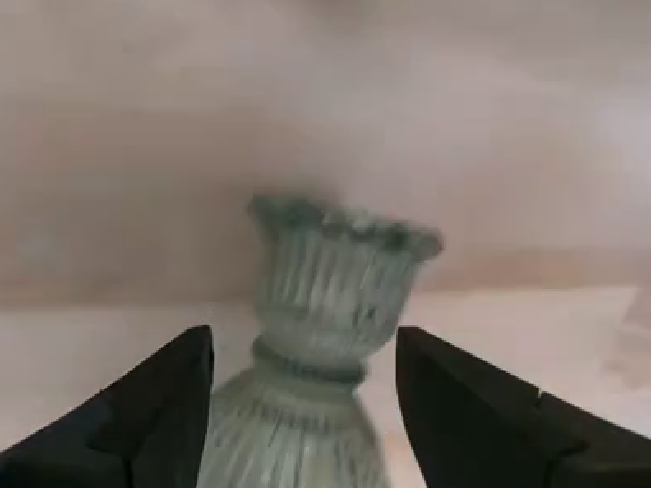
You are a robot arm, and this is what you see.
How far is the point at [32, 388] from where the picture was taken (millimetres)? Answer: Approximately 111 mm
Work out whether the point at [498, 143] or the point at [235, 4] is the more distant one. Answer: The point at [498, 143]
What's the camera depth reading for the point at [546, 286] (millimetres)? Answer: Approximately 181 mm
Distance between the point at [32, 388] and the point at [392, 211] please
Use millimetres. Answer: Approximately 96 mm
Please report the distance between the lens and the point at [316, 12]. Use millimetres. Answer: Approximately 108 mm
